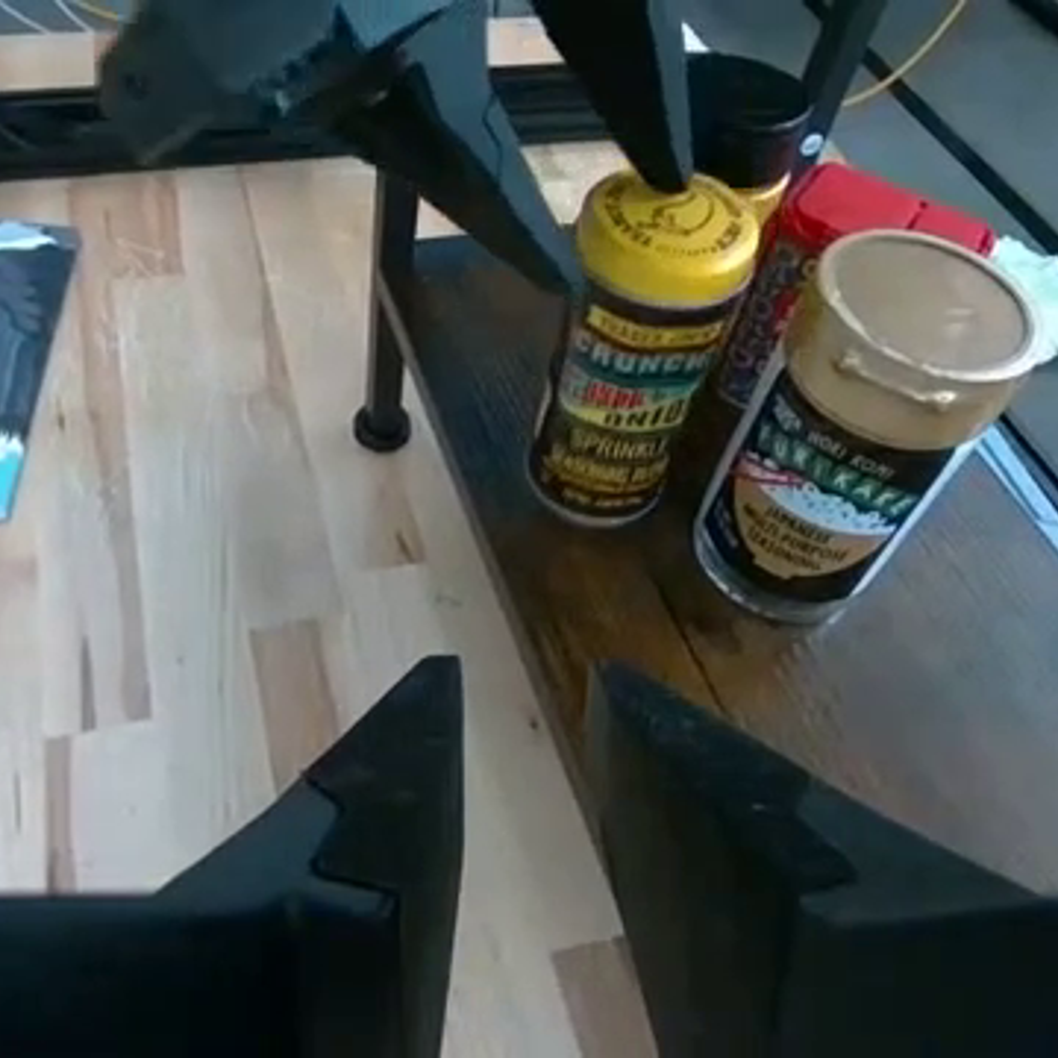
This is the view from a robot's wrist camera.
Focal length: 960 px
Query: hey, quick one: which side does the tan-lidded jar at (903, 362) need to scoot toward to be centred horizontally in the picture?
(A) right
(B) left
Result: (B)
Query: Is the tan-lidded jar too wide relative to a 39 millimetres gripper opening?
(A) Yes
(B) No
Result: (A)
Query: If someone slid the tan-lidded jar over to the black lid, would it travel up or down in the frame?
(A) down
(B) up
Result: (B)
